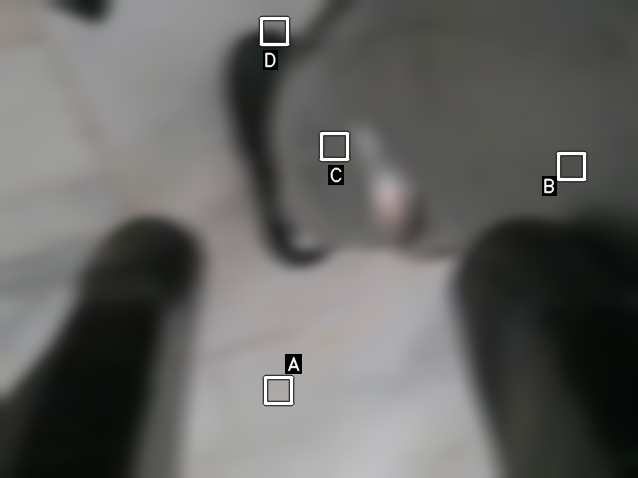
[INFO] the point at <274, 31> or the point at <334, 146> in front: The point at <334, 146>.
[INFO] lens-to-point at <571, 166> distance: 10 centimetres.
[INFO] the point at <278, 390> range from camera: 61 centimetres.
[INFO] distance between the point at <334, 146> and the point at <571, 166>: 15 centimetres.
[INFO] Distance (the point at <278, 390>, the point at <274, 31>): 30 centimetres.
